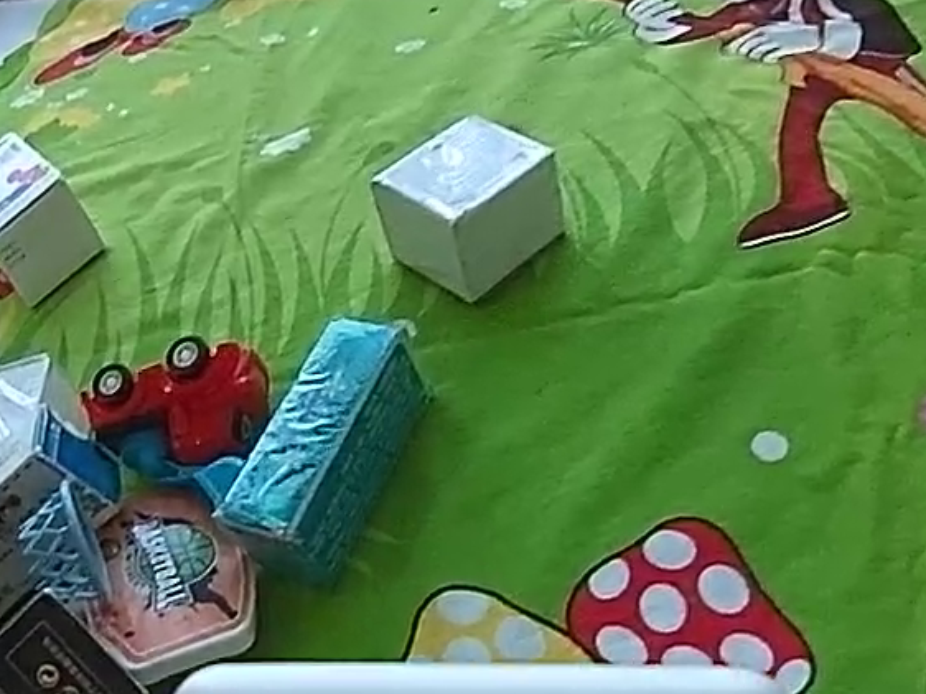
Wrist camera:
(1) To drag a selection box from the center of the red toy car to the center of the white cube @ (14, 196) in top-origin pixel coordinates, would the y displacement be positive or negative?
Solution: negative
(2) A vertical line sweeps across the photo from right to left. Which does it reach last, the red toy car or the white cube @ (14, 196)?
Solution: the white cube
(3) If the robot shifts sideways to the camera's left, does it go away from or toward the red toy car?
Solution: toward
